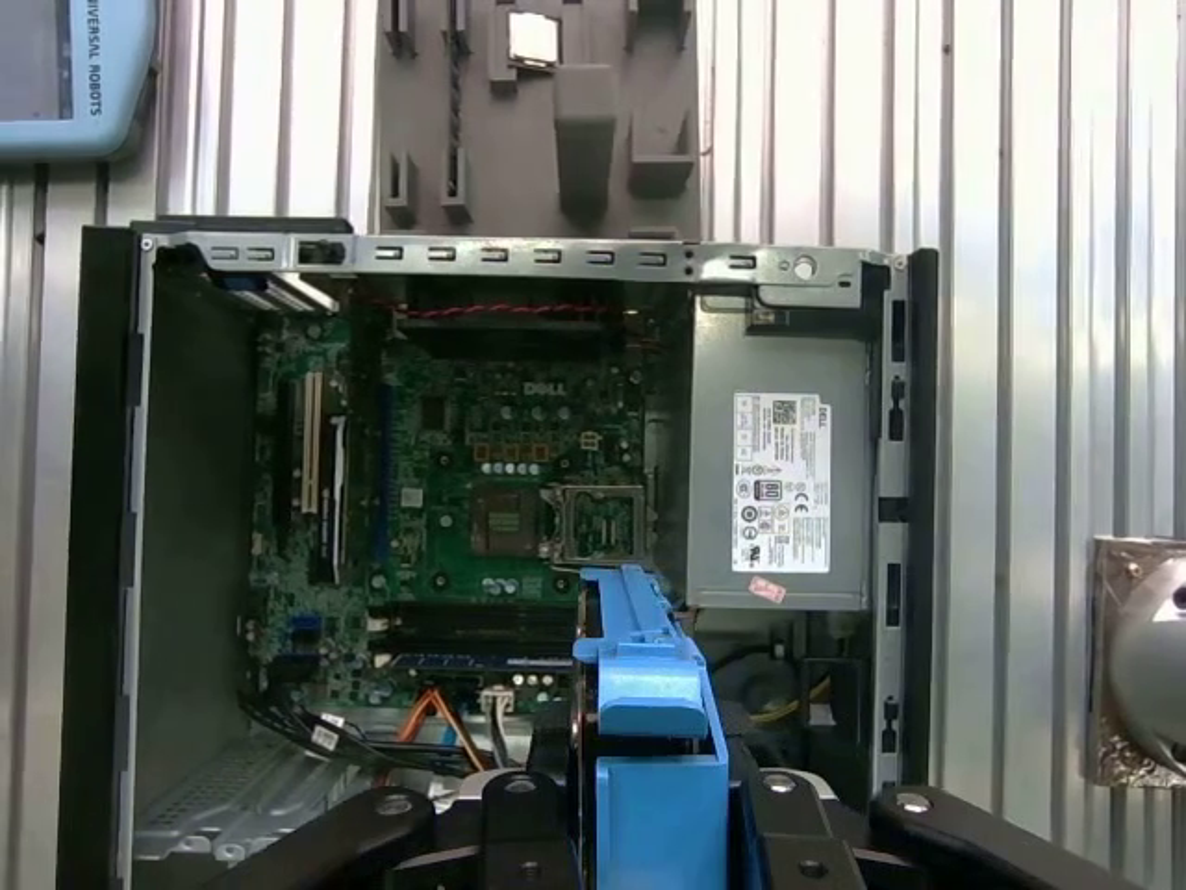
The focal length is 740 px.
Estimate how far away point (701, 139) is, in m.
0.490
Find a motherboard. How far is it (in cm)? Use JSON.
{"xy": [438, 492], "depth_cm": 45.8}
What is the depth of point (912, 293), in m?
0.311
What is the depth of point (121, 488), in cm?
30.4
